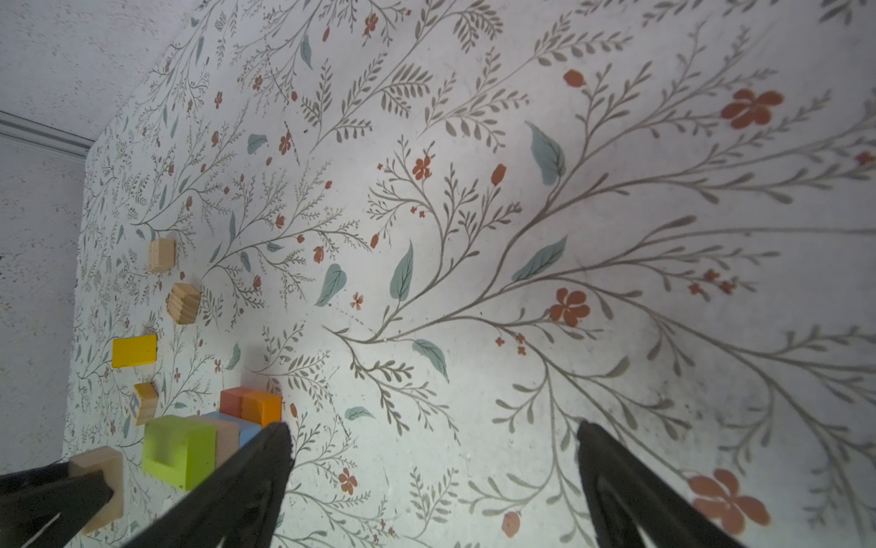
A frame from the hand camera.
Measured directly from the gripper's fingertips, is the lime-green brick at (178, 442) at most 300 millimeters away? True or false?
true
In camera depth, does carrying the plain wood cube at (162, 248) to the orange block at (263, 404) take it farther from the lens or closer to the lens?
closer
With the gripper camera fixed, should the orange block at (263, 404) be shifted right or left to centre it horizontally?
right
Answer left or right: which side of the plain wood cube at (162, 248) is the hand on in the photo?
right
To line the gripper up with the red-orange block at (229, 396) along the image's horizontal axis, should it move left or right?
left
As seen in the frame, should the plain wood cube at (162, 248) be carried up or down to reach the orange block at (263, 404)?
down
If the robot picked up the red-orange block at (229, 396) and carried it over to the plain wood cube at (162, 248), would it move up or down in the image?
up
